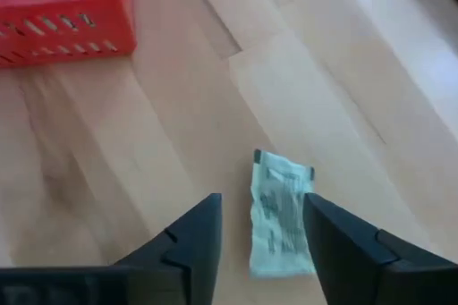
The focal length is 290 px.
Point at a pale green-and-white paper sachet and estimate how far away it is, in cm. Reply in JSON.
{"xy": [279, 213], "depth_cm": 13.2}
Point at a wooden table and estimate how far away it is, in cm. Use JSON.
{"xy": [135, 179], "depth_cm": 14.1}
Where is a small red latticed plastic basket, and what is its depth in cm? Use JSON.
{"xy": [42, 31], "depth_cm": 11.6}
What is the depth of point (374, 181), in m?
0.146
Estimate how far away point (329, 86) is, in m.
0.156
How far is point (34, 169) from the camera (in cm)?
14.0
